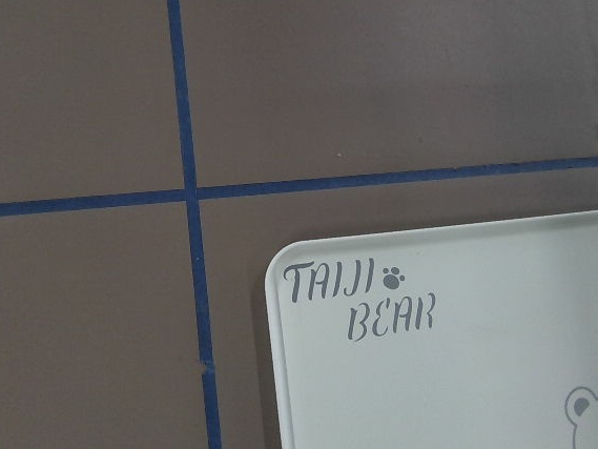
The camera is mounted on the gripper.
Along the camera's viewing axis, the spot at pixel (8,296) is 36.2 centimetres out.
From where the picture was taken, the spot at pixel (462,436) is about 40.6 centimetres away.
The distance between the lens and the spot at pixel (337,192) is 41.9 centimetres.
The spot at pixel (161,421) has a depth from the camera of 36.8 centimetres.
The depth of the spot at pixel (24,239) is 36.9 centimetres.
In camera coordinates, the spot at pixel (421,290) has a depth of 41.8 centimetres.
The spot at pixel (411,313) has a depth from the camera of 41.3 centimetres.
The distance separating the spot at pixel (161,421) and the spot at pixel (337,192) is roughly 22.8 centimetres.
